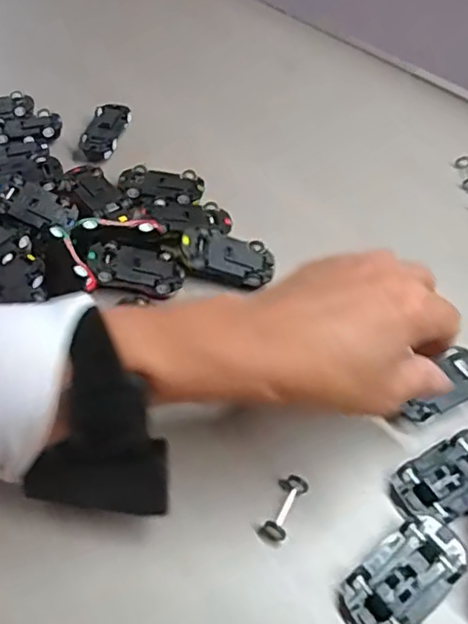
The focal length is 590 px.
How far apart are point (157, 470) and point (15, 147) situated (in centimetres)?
27.3

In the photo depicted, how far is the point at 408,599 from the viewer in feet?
1.06

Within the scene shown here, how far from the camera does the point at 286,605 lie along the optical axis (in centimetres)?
31.8

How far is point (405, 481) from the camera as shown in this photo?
35.6 cm

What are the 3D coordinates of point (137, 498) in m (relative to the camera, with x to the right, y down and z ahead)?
(-0.048, 0.085, 0.301)

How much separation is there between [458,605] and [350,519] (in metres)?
0.06

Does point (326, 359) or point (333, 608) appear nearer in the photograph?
point (326, 359)

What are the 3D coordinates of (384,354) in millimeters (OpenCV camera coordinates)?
(64, 15, 288)

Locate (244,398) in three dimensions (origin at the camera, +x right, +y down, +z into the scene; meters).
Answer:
(0.002, 0.034, 0.272)

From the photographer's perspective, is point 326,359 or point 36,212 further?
point 36,212

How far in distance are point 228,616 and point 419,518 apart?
107 mm

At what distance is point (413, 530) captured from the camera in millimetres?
338

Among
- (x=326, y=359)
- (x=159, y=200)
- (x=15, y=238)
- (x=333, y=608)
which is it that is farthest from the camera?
(x=159, y=200)

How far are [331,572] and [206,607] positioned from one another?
0.205 feet

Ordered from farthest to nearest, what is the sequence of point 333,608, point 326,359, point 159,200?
1. point 159,200
2. point 333,608
3. point 326,359

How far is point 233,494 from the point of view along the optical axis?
1.107 feet

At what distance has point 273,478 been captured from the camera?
1.133 feet

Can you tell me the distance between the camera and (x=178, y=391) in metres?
0.27

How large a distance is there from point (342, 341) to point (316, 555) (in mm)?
114

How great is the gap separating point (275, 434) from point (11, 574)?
151mm

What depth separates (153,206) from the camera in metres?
0.42

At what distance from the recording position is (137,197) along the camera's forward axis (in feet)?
1.39
